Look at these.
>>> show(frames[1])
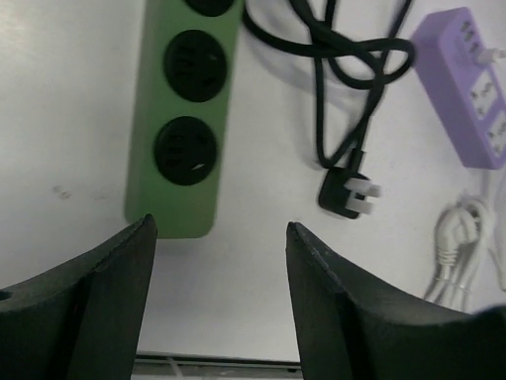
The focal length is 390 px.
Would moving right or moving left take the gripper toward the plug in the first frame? Right
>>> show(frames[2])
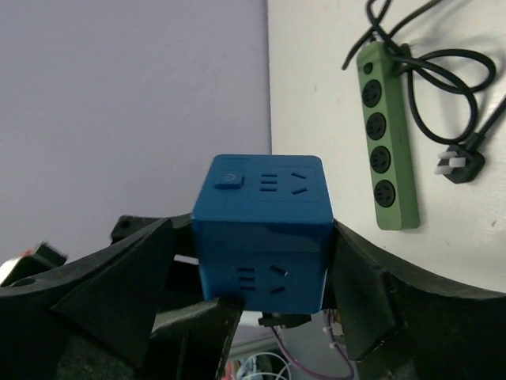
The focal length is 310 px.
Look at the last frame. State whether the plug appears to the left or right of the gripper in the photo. Right
